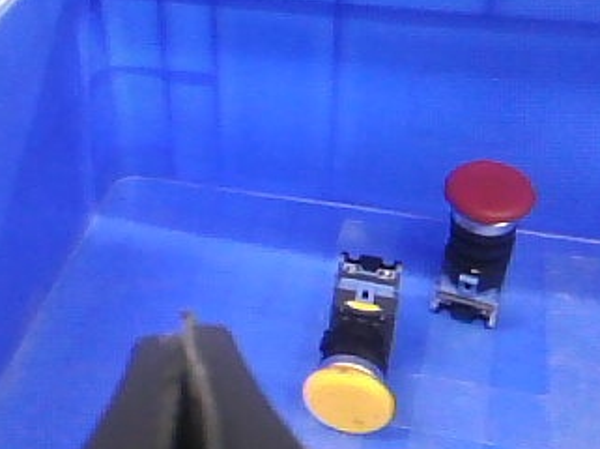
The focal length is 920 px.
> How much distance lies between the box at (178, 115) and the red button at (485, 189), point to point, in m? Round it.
~0.17 m.
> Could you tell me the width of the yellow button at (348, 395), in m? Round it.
~0.04 m.
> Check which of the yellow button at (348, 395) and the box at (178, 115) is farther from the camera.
The box.
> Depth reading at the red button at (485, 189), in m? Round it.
~0.41 m.
